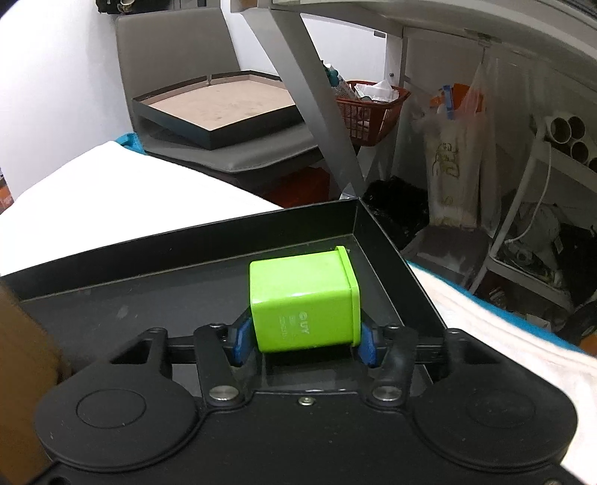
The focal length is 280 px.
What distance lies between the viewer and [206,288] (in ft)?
0.595

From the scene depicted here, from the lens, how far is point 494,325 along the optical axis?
149 millimetres

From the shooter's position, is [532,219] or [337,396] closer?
[337,396]

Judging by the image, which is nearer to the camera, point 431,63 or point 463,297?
point 463,297

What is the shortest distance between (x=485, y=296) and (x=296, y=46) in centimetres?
64.8

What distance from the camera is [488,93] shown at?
0.338m

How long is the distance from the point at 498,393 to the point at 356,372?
100 millimetres

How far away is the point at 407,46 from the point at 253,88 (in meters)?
0.426

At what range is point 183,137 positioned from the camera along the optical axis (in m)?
0.478

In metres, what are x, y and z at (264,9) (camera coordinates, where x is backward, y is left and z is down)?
(-0.185, 0.039, -0.218)

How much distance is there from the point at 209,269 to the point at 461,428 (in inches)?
7.28

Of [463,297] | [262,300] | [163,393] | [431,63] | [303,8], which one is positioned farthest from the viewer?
[431,63]

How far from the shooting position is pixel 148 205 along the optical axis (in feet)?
0.886

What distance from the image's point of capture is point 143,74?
1.714ft

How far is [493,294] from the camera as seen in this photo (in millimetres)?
559

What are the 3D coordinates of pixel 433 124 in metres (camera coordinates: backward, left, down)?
(-0.427, -0.226, -0.217)

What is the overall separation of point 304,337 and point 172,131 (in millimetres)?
554

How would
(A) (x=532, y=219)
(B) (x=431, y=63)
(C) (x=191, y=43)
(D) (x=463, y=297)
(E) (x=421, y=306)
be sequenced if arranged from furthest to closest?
(C) (x=191, y=43) > (B) (x=431, y=63) > (A) (x=532, y=219) > (D) (x=463, y=297) > (E) (x=421, y=306)

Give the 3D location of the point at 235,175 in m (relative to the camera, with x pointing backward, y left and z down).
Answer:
(-0.377, 0.101, -0.101)

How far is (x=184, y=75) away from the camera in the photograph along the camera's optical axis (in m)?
0.619

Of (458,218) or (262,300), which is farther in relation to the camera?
(458,218)

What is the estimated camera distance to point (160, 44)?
1.730 ft

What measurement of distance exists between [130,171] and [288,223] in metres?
0.297
